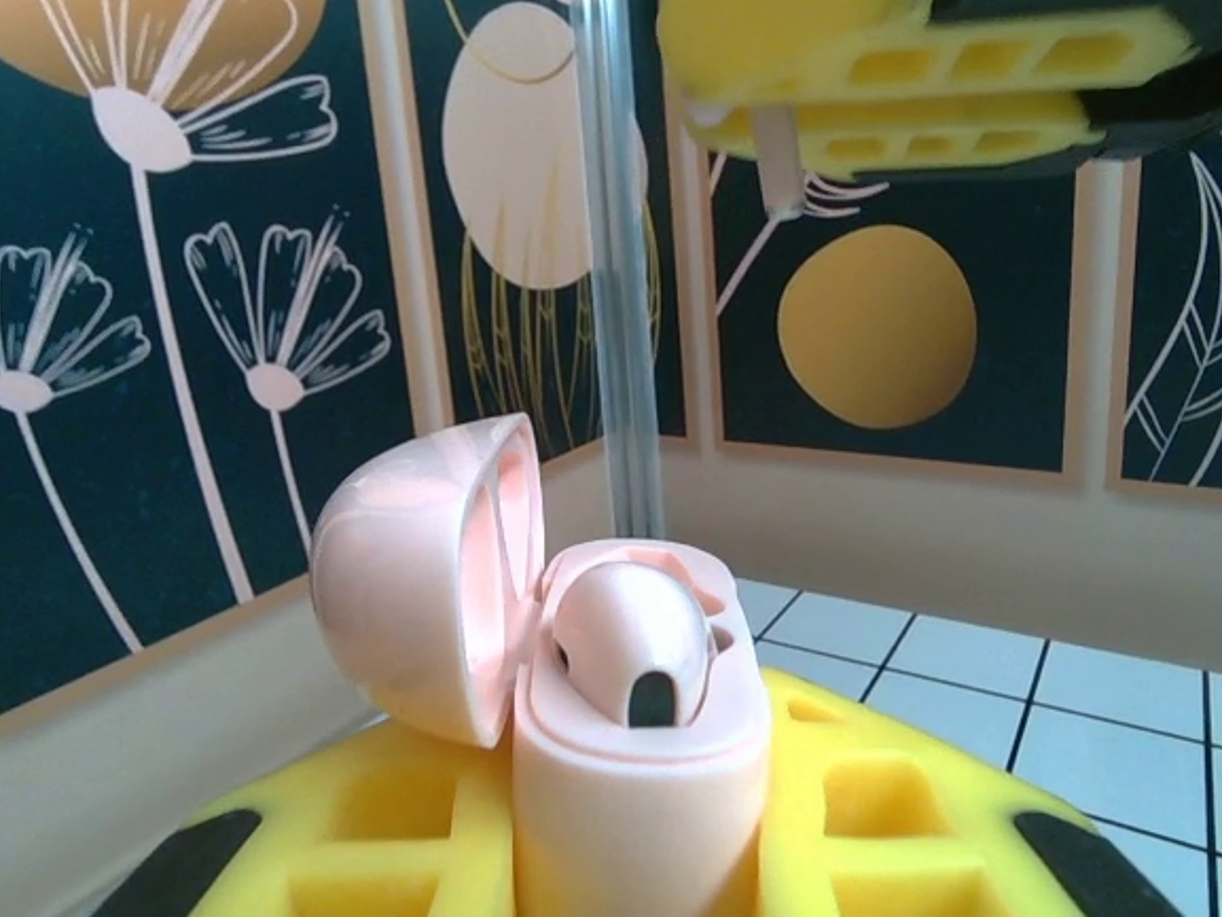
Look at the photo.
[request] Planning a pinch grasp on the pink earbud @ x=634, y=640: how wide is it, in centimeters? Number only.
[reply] 1.3
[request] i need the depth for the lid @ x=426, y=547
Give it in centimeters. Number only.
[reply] 6.3
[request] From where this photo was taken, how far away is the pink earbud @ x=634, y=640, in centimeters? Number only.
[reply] 6.2
